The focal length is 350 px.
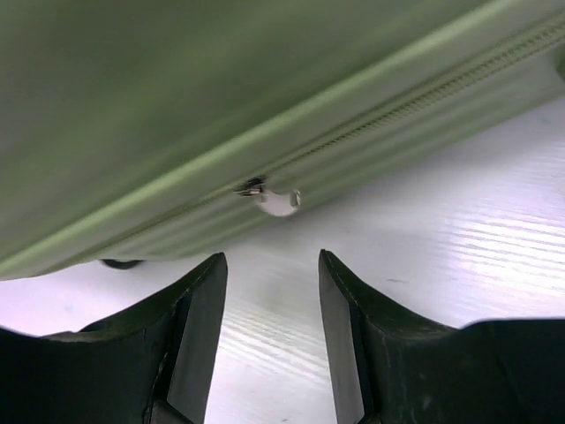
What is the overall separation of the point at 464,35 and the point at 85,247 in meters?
0.137

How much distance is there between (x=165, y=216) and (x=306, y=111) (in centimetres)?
6.9

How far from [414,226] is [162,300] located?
169mm

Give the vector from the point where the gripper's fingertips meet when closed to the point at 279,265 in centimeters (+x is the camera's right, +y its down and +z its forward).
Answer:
(0.2, 1.6, 9.6)

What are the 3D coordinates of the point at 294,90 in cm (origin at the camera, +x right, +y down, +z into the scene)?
(0.3, -3.1, 8.8)

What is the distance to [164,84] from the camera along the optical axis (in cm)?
7.7

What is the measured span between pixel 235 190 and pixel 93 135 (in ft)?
0.173

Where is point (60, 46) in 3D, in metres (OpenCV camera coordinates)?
(-0.042, -0.031, 0.064)

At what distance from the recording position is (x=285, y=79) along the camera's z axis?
84mm

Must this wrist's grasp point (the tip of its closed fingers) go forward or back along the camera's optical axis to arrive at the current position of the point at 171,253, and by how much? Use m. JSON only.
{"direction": "forward", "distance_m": 0.064}

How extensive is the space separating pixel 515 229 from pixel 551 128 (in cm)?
6.2

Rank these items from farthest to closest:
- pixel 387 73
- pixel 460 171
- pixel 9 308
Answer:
pixel 9 308, pixel 460 171, pixel 387 73

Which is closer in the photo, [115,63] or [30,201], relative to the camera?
[115,63]

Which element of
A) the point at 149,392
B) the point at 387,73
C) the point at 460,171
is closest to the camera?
the point at 149,392

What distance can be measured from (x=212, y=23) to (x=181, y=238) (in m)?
0.132

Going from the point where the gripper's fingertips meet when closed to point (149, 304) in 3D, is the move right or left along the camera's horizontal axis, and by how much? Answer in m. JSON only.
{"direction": "left", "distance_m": 0.030}

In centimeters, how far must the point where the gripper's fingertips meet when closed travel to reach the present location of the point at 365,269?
9.4

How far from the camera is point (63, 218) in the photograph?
4.30 inches

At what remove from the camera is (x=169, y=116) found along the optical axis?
0.085 metres

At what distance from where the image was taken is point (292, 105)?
0.092 m

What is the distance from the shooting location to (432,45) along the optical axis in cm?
8.4

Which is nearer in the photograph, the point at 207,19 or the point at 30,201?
the point at 207,19

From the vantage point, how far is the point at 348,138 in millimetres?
118

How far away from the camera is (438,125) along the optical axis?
0.516 ft

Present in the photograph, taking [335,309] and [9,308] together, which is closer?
[335,309]

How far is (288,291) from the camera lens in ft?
0.784

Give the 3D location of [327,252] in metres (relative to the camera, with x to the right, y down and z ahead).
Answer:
(0.018, 0.015, 0.144)
